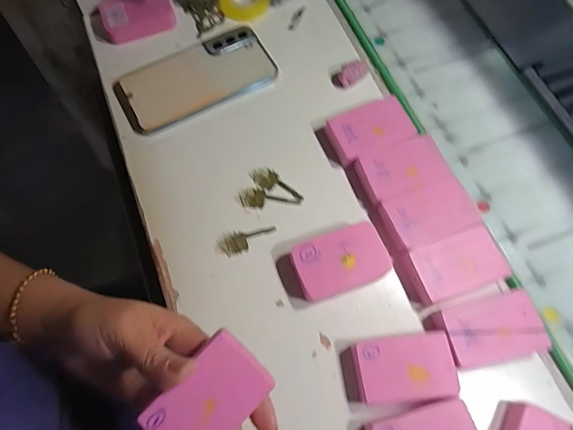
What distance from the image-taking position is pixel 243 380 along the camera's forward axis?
0.23m

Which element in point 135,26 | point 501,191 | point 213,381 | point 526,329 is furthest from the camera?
point 135,26

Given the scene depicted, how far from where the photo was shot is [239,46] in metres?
0.41

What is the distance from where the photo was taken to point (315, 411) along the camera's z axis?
0.30m

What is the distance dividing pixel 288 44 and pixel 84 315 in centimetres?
32.5

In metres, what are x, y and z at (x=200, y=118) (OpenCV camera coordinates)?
(-0.083, -0.092, 0.387)

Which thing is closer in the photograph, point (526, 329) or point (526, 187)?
point (526, 329)

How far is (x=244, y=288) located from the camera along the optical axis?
33.6 centimetres

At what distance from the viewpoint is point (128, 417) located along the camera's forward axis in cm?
35.1

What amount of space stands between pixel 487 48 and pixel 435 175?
175 millimetres

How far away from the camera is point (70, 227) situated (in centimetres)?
114.9

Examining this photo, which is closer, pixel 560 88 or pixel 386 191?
pixel 386 191

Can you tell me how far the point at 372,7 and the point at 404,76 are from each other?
3.62 inches

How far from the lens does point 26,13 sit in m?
0.64

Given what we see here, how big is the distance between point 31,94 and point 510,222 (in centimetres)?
126.7

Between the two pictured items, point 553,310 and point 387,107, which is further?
point 387,107

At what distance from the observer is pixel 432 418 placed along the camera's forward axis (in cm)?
29.0

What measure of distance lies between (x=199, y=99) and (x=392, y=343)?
273mm

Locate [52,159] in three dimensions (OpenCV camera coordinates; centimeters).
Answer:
(-73.5, -17.4, 122.5)

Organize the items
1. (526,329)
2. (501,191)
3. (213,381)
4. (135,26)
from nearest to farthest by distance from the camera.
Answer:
(213,381) < (526,329) < (501,191) < (135,26)

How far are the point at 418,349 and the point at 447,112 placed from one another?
21.9cm

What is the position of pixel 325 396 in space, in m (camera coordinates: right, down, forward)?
(0.028, 0.135, 0.309)

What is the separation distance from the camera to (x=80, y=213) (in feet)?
3.70
